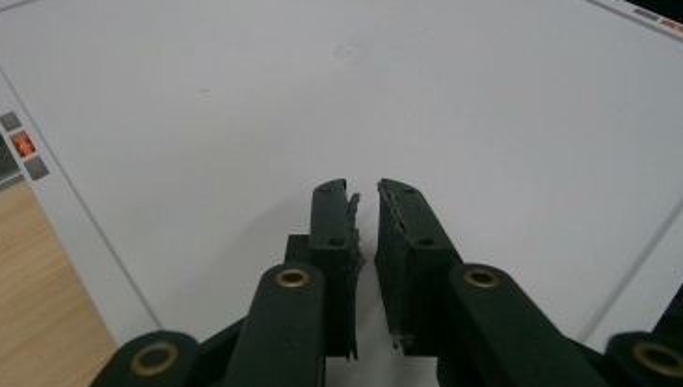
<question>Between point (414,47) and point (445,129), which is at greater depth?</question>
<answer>point (414,47)</answer>
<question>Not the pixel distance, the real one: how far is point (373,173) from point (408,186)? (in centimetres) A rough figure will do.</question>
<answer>2 cm</answer>
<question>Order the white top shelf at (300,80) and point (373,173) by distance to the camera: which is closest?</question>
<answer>point (373,173)</answer>
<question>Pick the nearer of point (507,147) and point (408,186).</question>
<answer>point (408,186)</answer>
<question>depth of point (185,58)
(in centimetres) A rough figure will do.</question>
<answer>15 cm</answer>
